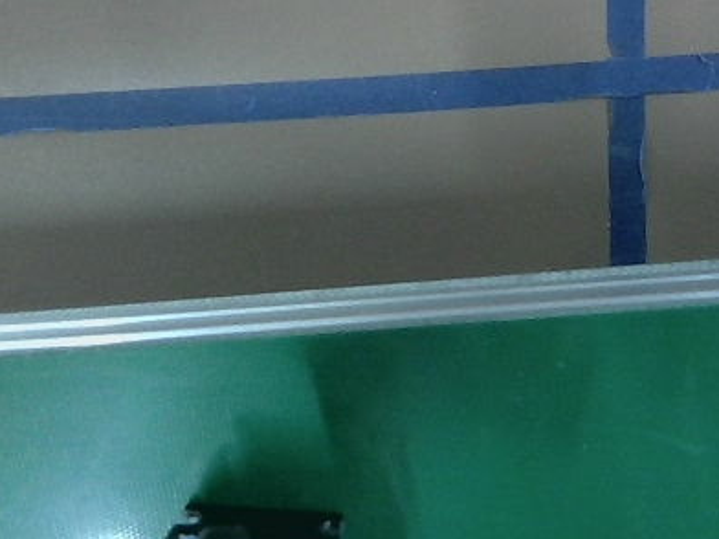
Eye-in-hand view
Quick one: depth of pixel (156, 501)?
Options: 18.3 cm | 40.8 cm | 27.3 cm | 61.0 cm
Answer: 18.3 cm
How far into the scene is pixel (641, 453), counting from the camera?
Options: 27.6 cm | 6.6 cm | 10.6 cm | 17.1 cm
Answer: 17.1 cm
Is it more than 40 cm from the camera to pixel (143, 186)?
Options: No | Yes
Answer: No
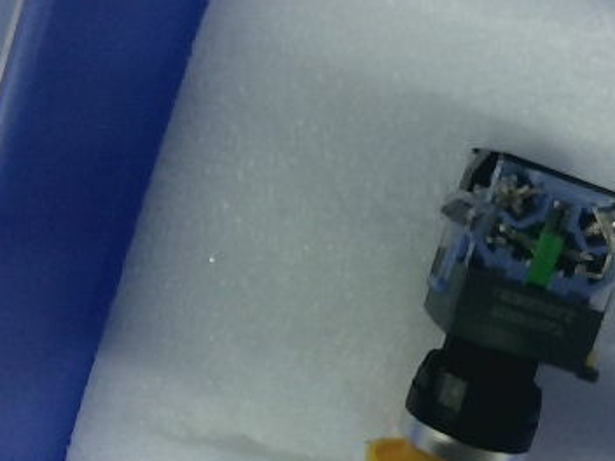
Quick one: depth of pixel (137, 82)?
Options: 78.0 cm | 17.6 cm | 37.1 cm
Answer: 17.6 cm
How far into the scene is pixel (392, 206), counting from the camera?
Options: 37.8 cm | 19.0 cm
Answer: 19.0 cm
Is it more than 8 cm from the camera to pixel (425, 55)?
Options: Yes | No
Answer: Yes
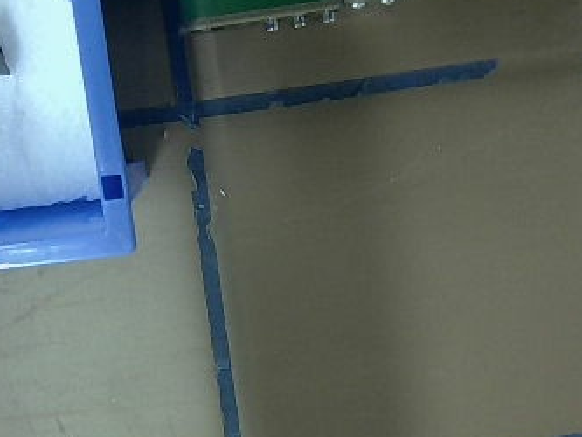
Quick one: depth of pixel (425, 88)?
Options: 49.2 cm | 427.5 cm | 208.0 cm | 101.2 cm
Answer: 49.2 cm
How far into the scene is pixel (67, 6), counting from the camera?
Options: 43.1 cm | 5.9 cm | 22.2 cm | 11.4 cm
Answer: 43.1 cm
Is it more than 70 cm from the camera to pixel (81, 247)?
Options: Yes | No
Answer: No
